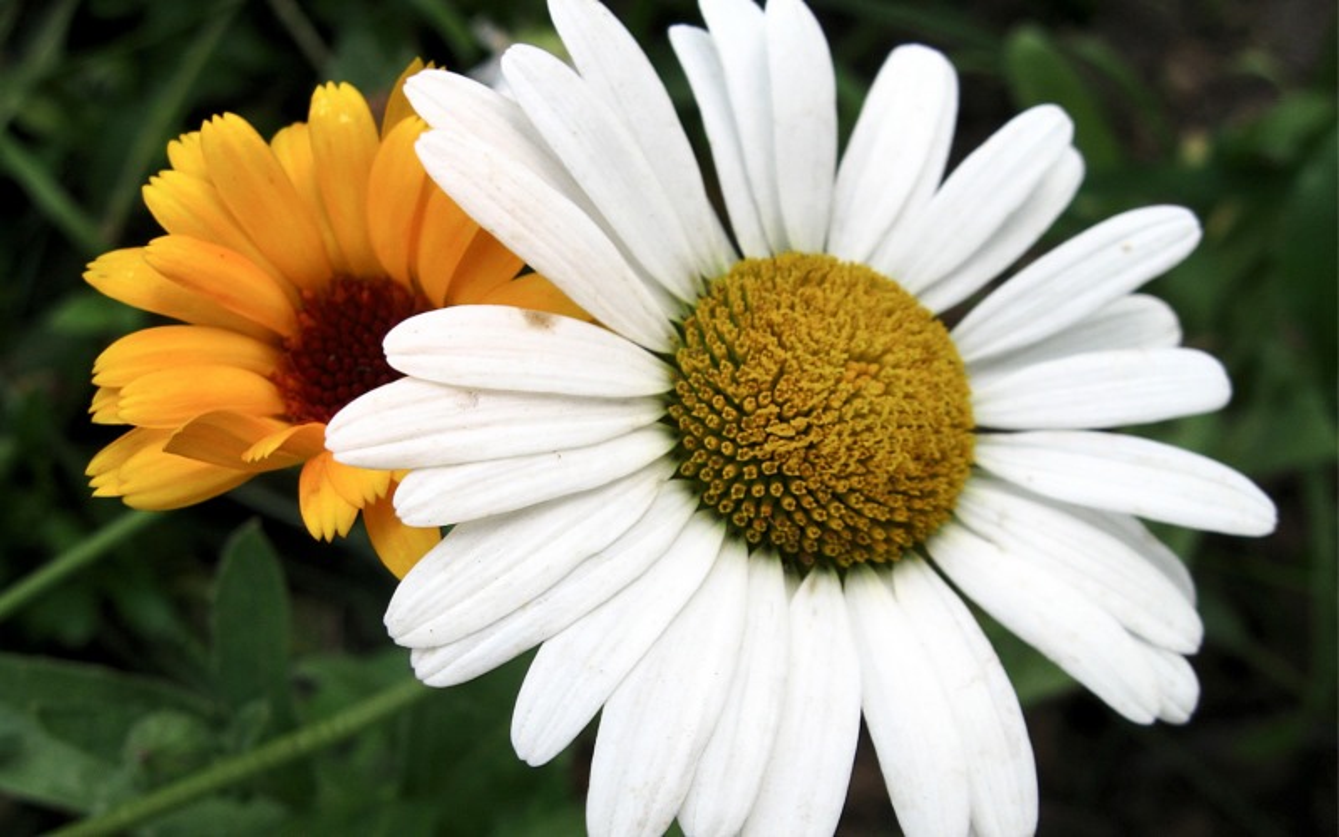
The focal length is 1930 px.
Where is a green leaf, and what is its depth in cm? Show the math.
Location: (253, 625)
Edge pixels: (245, 526), (282, 727)
Span in the image = sqrt((282 - 245)^2 + (727 - 526)^2) = 204 px
Physical span: about 1.7 cm
Distance = focal length * physical span / span in the image = 1930 * 1.7 / 204 = 16.1 cm
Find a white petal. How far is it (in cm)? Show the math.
Location: (472, 426)
Edge pixels: (325, 432), (663, 412)
Span in the image = sqrt((663 - 325)^2 + (432 - 412)^2) = 339 px
Physical span: about 2.2 cm
Distance = focal length * physical span / span in the image = 1930 * 2.2 / 339 = 12.5 cm
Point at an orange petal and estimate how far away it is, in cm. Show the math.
Location: (345, 168)
Edge pixels: (333, 84), (362, 277)
Span in the image = sqrt((362 - 333)^2 + (277 - 84)^2) = 195 px
Physical span: about 1.4 cm
Distance = focal length * physical span / span in the image = 1930 * 1.4 / 195 = 13.9 cm
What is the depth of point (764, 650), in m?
0.134
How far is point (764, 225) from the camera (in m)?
0.150
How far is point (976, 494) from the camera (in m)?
0.151
